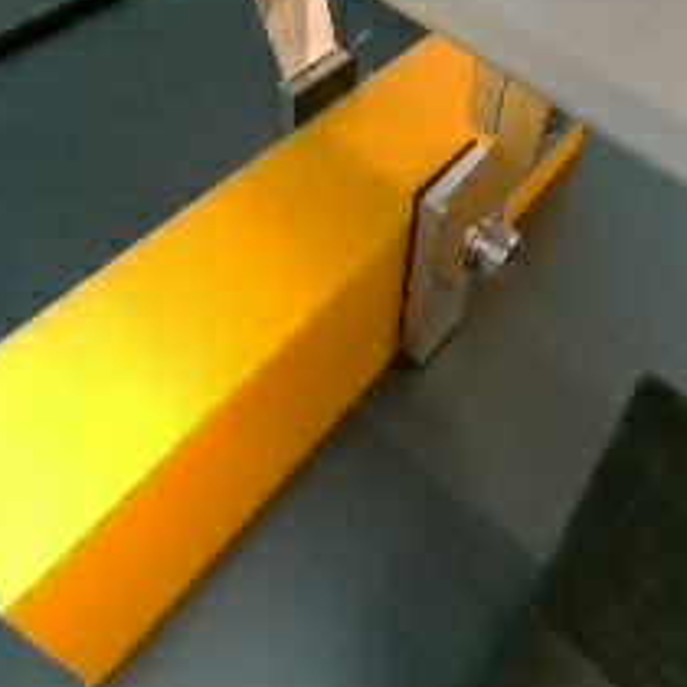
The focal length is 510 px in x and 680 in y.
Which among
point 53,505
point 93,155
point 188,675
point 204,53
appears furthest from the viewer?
point 204,53

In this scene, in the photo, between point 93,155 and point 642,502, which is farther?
point 93,155

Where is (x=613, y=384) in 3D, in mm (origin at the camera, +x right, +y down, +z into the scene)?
(72, 8, 137)

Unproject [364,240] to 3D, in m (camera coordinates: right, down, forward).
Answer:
(0.004, -0.016, 0.109)

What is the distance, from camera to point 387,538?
0.375ft

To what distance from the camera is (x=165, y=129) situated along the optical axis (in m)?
0.202

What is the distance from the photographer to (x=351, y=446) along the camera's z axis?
0.417 ft

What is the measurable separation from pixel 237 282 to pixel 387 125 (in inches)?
2.13

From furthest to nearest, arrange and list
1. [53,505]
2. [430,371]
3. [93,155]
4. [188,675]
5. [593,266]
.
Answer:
[93,155]
[593,266]
[430,371]
[188,675]
[53,505]

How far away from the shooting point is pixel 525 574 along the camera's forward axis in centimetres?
11.0

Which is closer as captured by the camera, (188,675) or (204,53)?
(188,675)

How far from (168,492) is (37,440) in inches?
0.86

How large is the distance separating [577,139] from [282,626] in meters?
0.161

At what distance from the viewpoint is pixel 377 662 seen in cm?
10.1

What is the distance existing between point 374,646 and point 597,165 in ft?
0.507

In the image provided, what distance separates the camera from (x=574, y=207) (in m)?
0.176

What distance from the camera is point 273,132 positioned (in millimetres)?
197

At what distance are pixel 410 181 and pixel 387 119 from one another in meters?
0.020

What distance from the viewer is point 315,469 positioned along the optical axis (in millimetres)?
124

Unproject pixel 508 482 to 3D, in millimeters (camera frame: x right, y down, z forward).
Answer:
(39, 25, 122)

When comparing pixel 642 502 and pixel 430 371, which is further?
pixel 430 371

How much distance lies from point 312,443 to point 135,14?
0.706 feet

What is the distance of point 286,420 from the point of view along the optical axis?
0.357 ft
